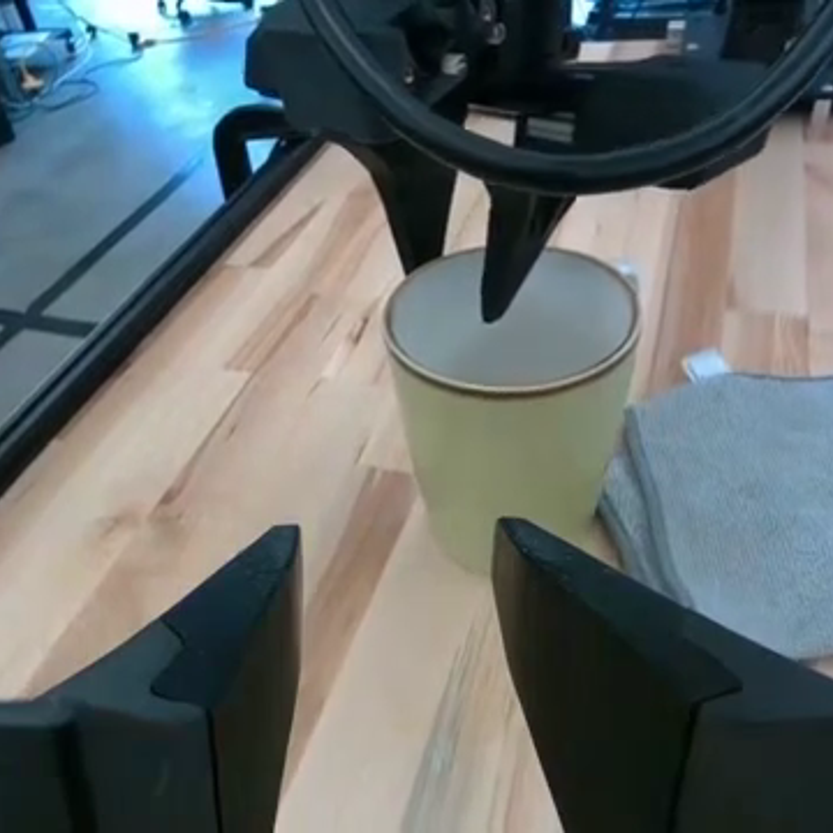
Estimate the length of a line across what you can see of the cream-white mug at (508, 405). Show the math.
Physical size ≈ 8.5 cm
Edge pixels: (404, 426), (631, 381)
Apparent size = √((631 - 404)² + (426 - 381)²) = 231 px
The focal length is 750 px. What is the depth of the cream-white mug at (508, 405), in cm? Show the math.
Distance = focal length · physical size / apparent size = 750 · 8.5 / 231 = 27.6 cm
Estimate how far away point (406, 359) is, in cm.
27.3
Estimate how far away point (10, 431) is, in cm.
44.9
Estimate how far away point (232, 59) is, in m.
3.811
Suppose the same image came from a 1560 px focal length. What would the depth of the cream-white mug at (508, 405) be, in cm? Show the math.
Distance = focal length · physical size / apparent size = 1560 · 8.5 / 231 = 57.4 cm
